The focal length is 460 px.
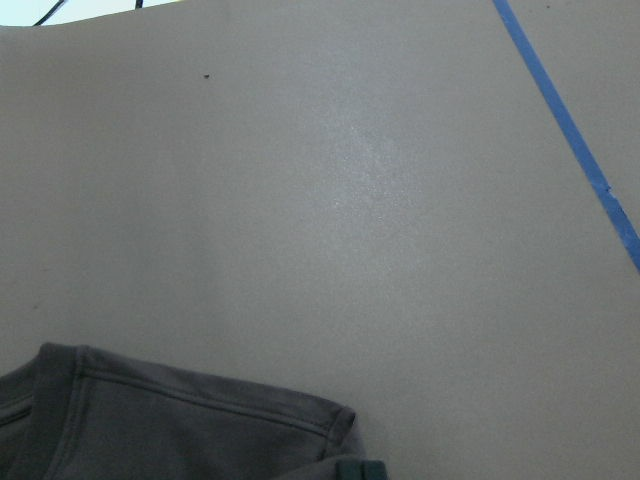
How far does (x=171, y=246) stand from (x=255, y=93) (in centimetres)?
11.7

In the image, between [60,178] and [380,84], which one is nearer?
[60,178]

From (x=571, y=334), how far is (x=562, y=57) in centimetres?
19.0

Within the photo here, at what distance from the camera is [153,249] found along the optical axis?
26.0 centimetres

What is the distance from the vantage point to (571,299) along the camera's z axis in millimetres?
243

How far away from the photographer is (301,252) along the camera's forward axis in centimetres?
25.8

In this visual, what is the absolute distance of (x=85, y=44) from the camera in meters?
0.326

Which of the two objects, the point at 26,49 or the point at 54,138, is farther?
the point at 26,49

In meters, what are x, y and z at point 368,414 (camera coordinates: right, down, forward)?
(0.023, 0.085, 0.223)

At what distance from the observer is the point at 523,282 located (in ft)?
0.812

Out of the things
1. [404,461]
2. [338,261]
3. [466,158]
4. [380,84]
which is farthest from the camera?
[380,84]

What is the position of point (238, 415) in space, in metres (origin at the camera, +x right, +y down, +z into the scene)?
(-0.040, 0.085, 0.222)

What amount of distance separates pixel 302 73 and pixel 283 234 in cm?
11.9

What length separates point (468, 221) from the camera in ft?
0.863

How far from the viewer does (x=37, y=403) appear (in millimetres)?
226

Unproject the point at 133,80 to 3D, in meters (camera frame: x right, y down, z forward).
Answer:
(-0.127, -0.107, 0.312)

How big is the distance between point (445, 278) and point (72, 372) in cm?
19.8

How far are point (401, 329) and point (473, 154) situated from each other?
0.119 meters

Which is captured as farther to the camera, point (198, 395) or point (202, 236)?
point (202, 236)

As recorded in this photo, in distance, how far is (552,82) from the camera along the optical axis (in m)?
0.303

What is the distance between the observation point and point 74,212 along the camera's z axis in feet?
0.889

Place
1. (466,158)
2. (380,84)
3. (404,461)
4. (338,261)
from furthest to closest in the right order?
1. (380,84)
2. (466,158)
3. (338,261)
4. (404,461)

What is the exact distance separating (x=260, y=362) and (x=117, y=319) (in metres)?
0.080
